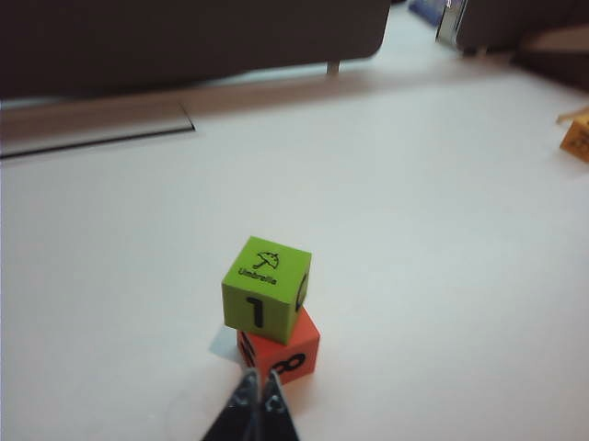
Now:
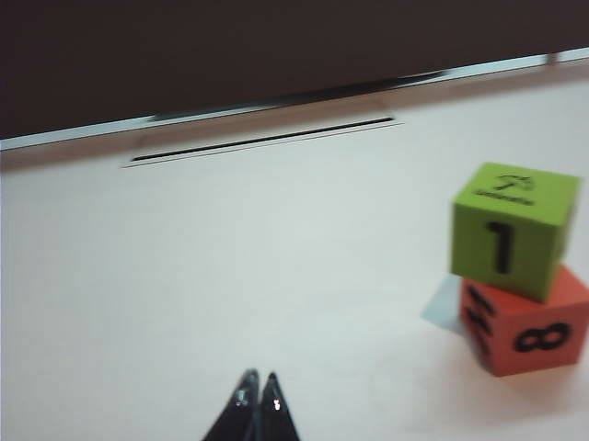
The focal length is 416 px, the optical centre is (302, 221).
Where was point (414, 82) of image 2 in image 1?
[217, 83]
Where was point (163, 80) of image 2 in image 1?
out of view
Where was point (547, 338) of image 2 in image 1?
[290, 364]
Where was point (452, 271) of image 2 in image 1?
[227, 324]
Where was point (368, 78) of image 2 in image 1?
[169, 78]
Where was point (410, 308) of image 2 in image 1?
[201, 341]
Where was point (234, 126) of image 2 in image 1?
[16, 124]
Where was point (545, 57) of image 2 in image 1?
[327, 68]
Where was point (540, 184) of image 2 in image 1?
[283, 262]
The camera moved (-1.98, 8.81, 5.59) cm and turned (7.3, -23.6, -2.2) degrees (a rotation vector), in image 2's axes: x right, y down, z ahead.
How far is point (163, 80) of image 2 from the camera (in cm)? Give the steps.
Same point in image 1: out of view, so can't triangulate
Estimated depth ≈ 65.3 cm
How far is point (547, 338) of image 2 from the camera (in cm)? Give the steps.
Same point in image 1: (290, 364)
Lens distortion: small
With the camera's turn undone = (290, 364) rotated by (-7.3, 23.6, 2.2) degrees = (467, 444)
Parallax in y = 444 - 338 = 106 px
Pixels from centre = 444 - 221 = 223 px
Depth = (focal length * move down - pixels from centre * move ahead) / parallax = (416 * 8.81 - 223 * 5.59) / 106 = (3664.96 - 1246.57) / 106 = 2418.39 / 106 = 22.8 cm
